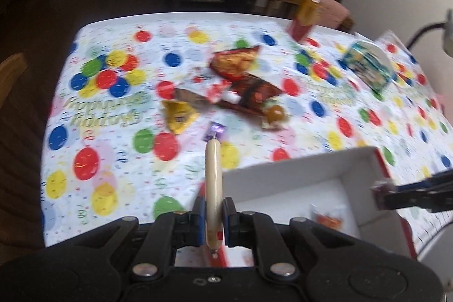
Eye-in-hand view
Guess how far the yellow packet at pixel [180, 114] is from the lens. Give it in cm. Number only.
35.0

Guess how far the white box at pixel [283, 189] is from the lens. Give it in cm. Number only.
33.2

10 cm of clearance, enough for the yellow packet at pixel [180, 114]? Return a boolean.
True

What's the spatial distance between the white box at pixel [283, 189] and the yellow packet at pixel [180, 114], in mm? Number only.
190

